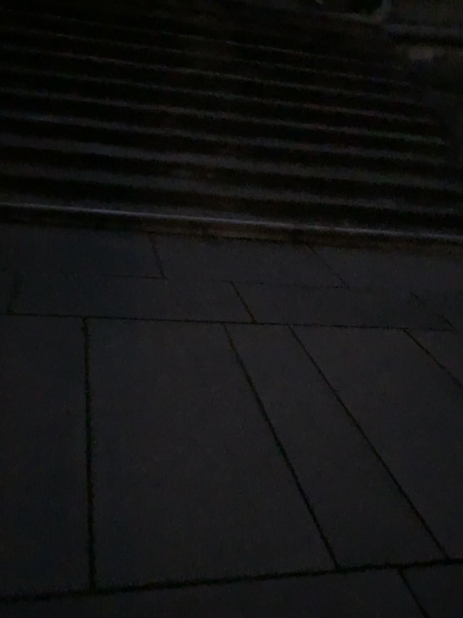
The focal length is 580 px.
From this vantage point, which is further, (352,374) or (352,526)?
(352,374)

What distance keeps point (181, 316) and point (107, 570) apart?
1788 millimetres

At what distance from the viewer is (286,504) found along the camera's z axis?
2.04 m

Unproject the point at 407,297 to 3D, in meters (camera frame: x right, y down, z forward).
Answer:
(1.26, -0.08, 4.19)

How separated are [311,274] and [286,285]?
1.24ft

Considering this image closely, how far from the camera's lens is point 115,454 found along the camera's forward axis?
2.13 meters

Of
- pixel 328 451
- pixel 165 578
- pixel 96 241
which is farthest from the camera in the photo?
pixel 96 241

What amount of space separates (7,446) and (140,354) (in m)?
0.87

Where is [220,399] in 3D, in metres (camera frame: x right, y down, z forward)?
(-0.05, 0.40, 2.60)

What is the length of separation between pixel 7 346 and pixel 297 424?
138 cm

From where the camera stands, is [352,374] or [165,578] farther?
[352,374]

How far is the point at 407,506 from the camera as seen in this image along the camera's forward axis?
213 centimetres

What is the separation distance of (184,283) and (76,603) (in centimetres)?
241

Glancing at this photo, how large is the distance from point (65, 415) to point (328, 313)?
6.34ft

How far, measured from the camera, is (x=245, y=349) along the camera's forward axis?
10.0ft

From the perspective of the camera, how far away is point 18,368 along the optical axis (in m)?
2.54

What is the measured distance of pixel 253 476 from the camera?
2.16m

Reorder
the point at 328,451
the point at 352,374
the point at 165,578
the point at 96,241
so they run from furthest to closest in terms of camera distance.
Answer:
the point at 96,241 → the point at 352,374 → the point at 328,451 → the point at 165,578

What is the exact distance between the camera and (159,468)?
2107mm

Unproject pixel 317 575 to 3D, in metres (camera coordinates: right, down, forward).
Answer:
(0.26, 0.81, 1.77)

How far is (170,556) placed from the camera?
5.73 ft

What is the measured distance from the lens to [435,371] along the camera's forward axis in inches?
125
